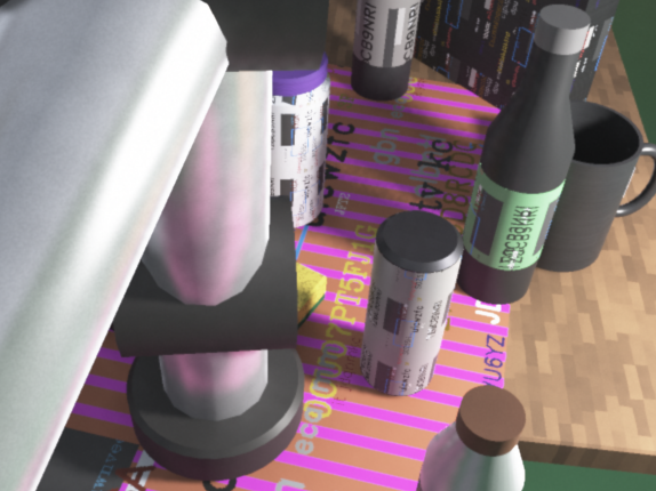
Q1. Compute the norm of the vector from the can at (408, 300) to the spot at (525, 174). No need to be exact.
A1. 0.12 meters

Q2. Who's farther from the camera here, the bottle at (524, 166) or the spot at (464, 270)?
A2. The spot at (464, 270)

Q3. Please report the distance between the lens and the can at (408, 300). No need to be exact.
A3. 0.49 meters

